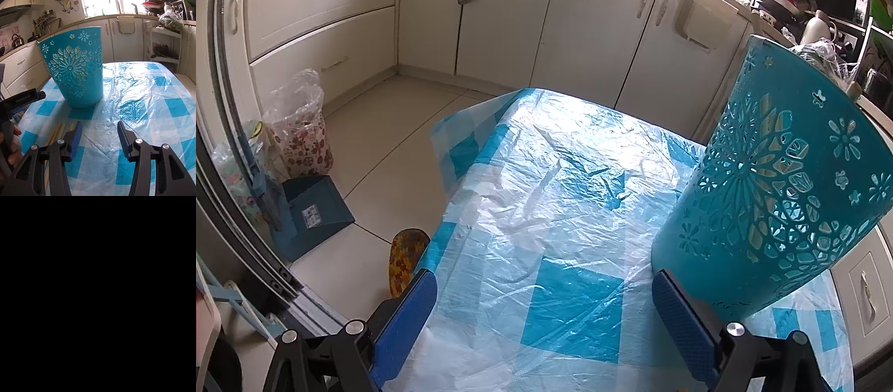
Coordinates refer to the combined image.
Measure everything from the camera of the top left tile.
### Need to know the nearer one: the point at (135, 91) or the teal bucket at (76, 71). Answer in JSON.
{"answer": "teal bucket at (76, 71)"}

### camera to the point at (99, 145) distance pls
Report lengths in cm. Roughly is fine. Answer in JSON.
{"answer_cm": 14}

### If you measured straight from the teal bucket at (76, 71) to the point at (125, 68) with a ruler, what would you get? Report lengths in cm. Roughly is fine. Answer in JSON.
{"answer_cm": 25}

### Of the point at (125, 68) and the point at (121, 111), which lies nearer to the camera? Answer in JSON.
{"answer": "point at (121, 111)"}

### Quick one: depth of the point at (46, 90)? Report lengths in cm. Roughly is fine. Answer in JSON.
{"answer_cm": 30}

### Give me the range from the camera to the point at (95, 52). Report lengths in cm. Roughly is fine. Answer in JSON.
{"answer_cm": 15}

